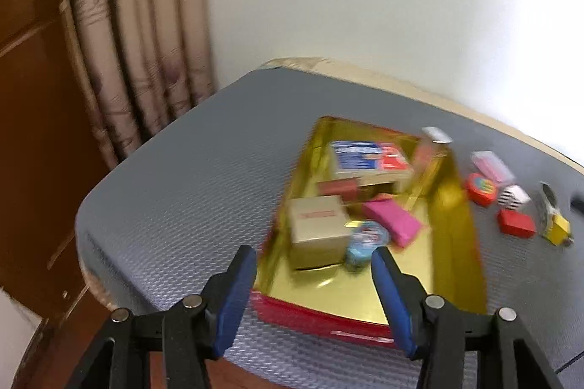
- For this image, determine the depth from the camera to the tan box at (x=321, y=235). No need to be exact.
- 19 centimeters
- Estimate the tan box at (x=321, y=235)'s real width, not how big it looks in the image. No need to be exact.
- 5 centimeters
